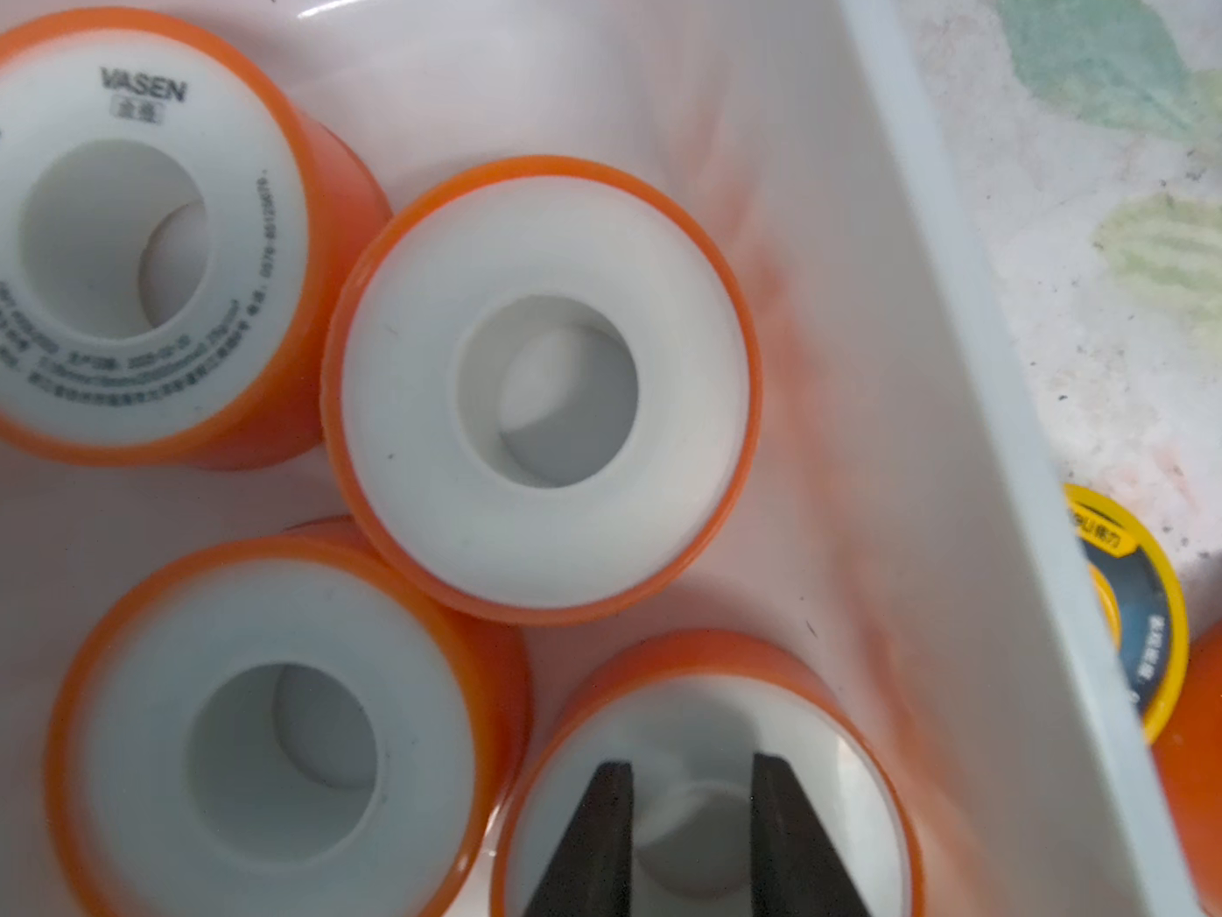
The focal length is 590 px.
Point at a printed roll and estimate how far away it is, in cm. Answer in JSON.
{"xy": [129, 227], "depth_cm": 10.9}
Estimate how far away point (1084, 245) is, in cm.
12.7
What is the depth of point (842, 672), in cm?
12.2
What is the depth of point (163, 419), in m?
0.092
